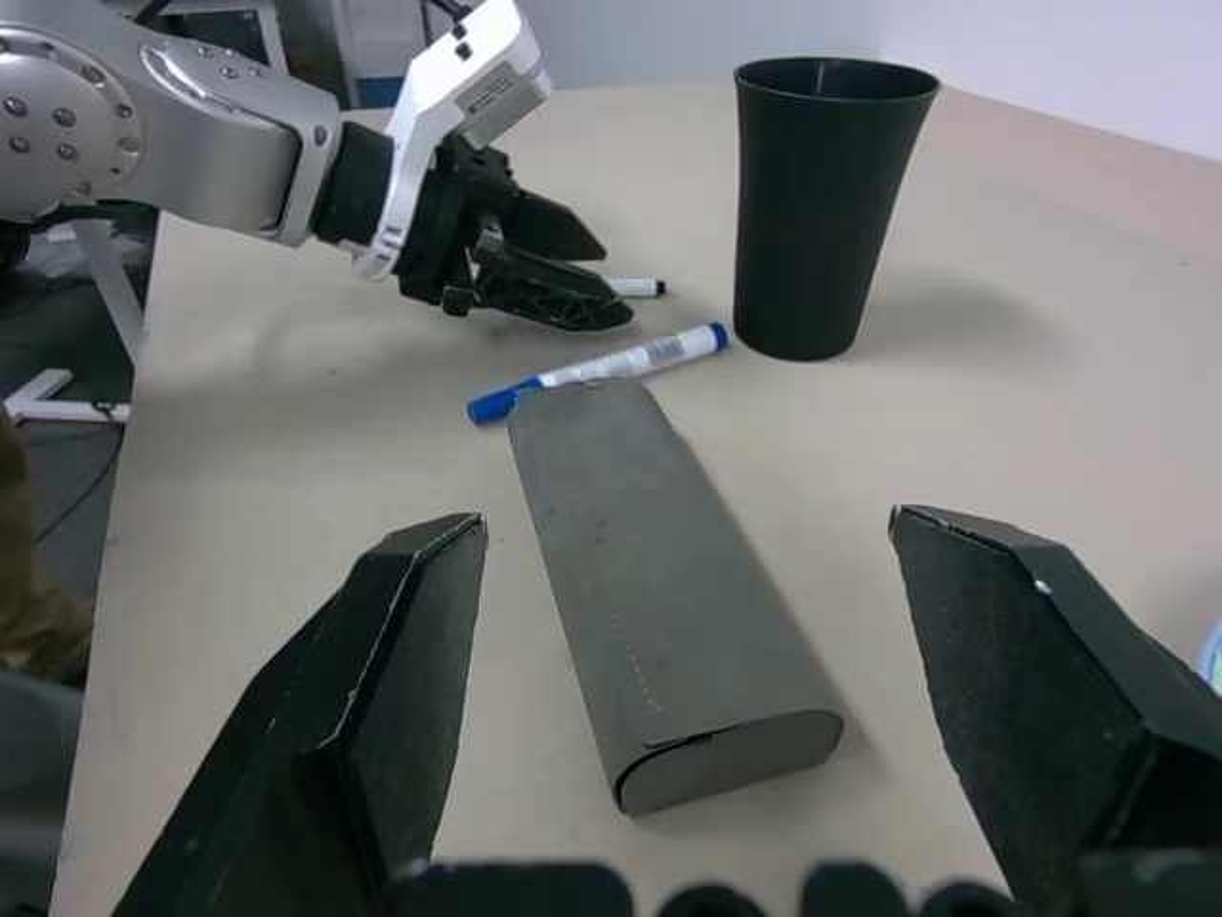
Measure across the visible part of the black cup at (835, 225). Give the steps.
Actual size ≈ 12.4 cm
Edges: (835, 354), (837, 60)
Size in pixels = sqrt((837 - 835)^2 + (354 - 60)^2) = 294 px
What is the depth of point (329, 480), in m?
0.273
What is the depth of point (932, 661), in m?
0.091
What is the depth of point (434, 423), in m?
0.297
